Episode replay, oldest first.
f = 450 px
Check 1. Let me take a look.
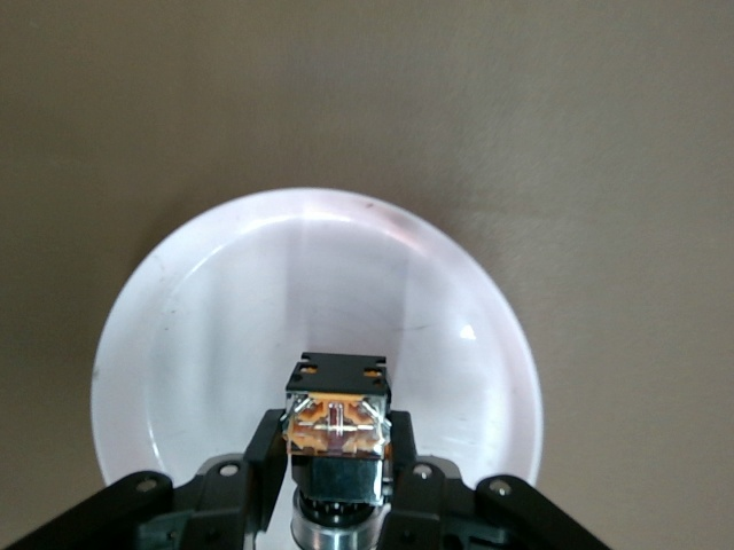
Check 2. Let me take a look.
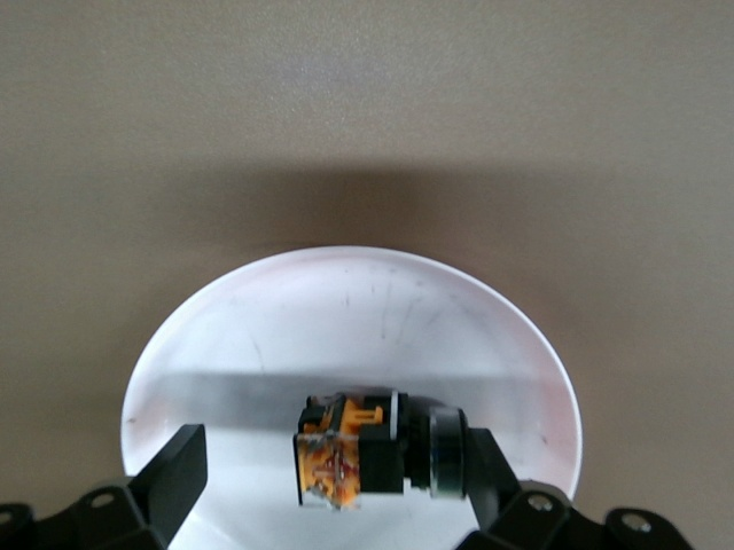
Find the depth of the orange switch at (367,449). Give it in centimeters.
Depth: 16 centimetres.

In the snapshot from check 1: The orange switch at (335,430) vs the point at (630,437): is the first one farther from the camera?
No.

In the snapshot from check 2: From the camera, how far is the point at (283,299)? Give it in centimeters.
It's about 17 centimetres away.

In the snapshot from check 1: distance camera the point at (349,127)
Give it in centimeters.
I'd say 19 centimetres.

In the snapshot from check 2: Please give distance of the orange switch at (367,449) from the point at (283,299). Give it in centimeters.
Just about 6 centimetres.

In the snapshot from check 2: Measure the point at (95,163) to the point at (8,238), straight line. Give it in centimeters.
I get 5 centimetres.

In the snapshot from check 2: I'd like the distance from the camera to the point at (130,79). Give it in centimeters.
That's 16 centimetres.

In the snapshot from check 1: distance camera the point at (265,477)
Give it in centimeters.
Depth: 13 centimetres.

